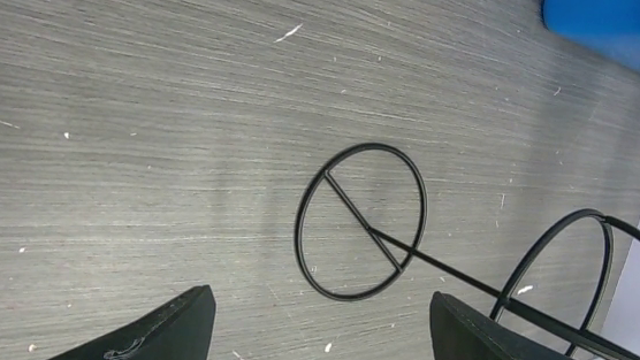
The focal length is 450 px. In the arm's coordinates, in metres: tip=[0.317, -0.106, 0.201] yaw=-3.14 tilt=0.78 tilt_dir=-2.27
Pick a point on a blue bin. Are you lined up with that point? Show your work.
Blue bin: pixel (615, 10)
Where the gripper would land if lowered straight down: (168, 195)
Offset right in the picture ≈ 0.357 m
Offset up in the picture ≈ 0.138 m
Picture right, in the arm's axes = (cos(yaw), sin(yaw)) = (cos(-3.14), sin(-3.14)) = (-1.000, -0.002)
Picture up, in the arm's axes = (-sin(yaw), cos(yaw)) = (0.002, -1.000)
Move = offset right × picture right + offset up × picture up = 0.357 × (-1.000, -0.002) + 0.138 × (0.002, -1.000) = (-0.357, -0.139) m
Target = tip + move = (0.317, -0.106) + (-0.357, -0.139) = (-0.040, -0.245) m
Length of the move = √((-0.357)² + (-0.139)²) = 0.383 m
Lined up (within 0.02 m)? 0.383 ≥ 0.02, so no
